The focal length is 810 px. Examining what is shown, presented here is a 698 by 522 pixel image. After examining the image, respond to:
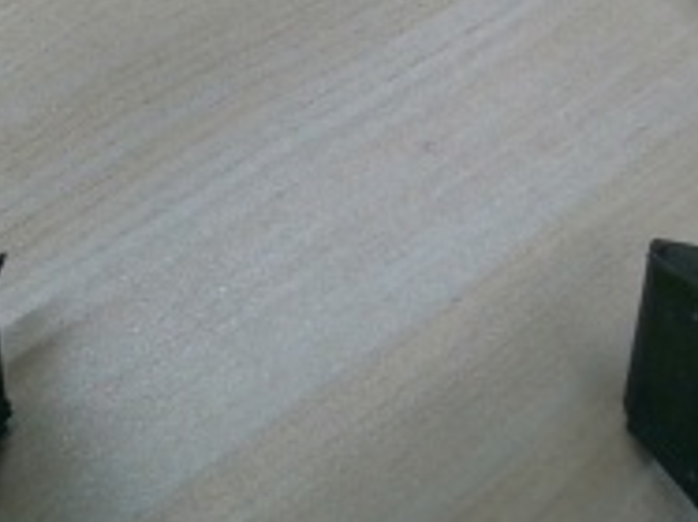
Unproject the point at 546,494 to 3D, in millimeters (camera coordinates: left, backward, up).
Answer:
(-24, -104, -29)

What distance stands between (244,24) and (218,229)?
0.113 feet

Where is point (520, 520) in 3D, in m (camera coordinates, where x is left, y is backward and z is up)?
(-0.020, -0.102, -0.031)

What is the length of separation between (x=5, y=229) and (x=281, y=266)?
0.127 feet

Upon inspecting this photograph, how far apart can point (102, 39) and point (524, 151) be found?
0.07m

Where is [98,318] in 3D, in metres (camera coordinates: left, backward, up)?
(0.033, -0.105, -0.008)

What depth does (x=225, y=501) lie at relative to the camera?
99 mm

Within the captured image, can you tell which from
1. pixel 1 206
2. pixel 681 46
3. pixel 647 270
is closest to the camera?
pixel 647 270

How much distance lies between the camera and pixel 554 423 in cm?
10.7

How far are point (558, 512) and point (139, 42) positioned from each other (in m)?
0.09

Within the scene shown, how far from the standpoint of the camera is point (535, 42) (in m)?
0.13

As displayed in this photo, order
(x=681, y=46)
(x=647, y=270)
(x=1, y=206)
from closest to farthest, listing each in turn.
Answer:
1. (x=647, y=270)
2. (x=1, y=206)
3. (x=681, y=46)

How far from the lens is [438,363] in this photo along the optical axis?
0.354 feet

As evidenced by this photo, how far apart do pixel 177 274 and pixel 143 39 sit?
1.52 inches

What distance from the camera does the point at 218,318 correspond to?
107 millimetres

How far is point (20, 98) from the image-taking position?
11.4 centimetres

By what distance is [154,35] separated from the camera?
0.396ft

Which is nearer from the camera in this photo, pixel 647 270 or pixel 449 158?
pixel 647 270

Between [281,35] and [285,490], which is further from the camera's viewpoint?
[281,35]

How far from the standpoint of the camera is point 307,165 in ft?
0.38

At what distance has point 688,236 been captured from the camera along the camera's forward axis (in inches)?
4.66

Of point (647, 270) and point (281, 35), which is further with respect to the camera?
point (281, 35)
